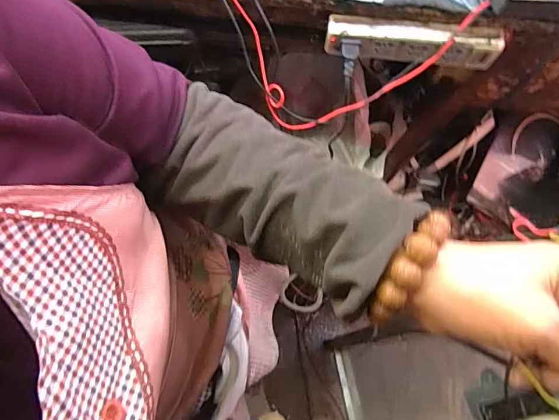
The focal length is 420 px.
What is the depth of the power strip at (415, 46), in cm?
53.4
